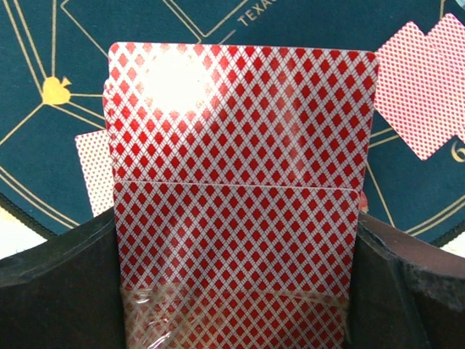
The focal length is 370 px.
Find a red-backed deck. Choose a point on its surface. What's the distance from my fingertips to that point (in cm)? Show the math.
Where the fingertips would meet: pixel (234, 195), depth ≈ 14.9 cm
Red-backed deck: pixel (238, 155), depth ≈ 9.1 cm
Ahead = object depth − fingertip depth = 9.1 − 14.9 = -5.8 cm
Right of the fingertips ≈ 0.1 cm
Down from the fingertips ≈ -1.7 cm
Distance = √(ahead² + right² + down²) = √((-5.8)² + 0.1² + (-1.7)²) = 6.0 cm
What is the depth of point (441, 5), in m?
0.276
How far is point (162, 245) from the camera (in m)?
0.097
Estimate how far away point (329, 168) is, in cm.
9.2
